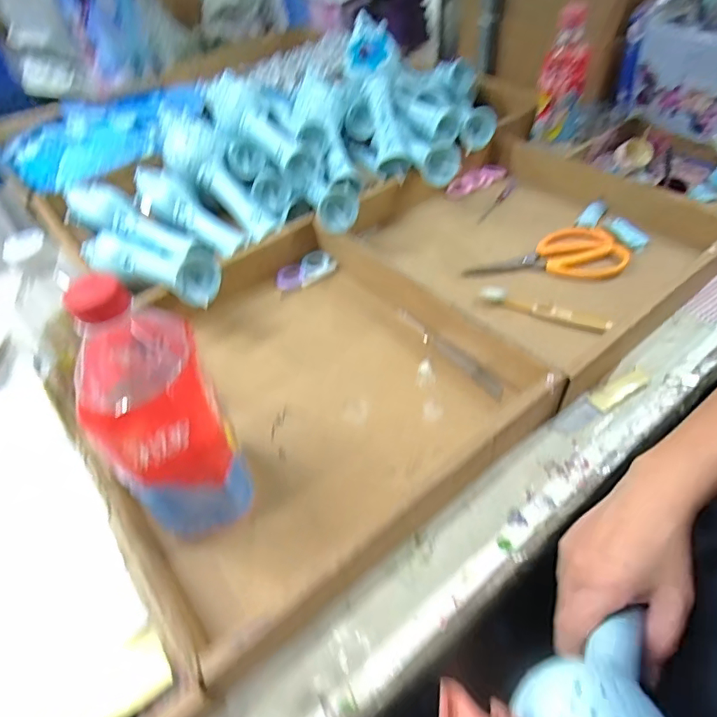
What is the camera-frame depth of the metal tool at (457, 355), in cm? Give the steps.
Edges: (398, 312), (504, 394)
Actual span parallel to the image plane ≈ 14.0 cm
Span in the image = √((504 − 398)² + (394 − 312)²) = 134 px
Focal length ≈ 490 px
Depth = focal length × actual span ÷ span in the image = 490 × 14.0 ÷ 134 = 51.2 cm
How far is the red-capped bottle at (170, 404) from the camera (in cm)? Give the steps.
Edges: (92, 272), (199, 535)
Actual span parallel to the image plane ≈ 19.0 cm
Span in the image = √((199 − 92)² + (535 − 272)²) = 284 px
Depth = focal length × actual span ÷ span in the image = 490 × 19.0 ÷ 284 = 32.8 cm
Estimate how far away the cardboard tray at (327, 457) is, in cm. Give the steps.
Edges: (177, 668), (547, 366)
Actual span parallel to the image plane ≈ 46.1 cm
Span in the image = √((547 − 177)² + (668 − 366)²) = 478 px
Depth = focal length × actual span ÷ span in the image = 490 × 46.1 ÷ 478 = 47.3 cm
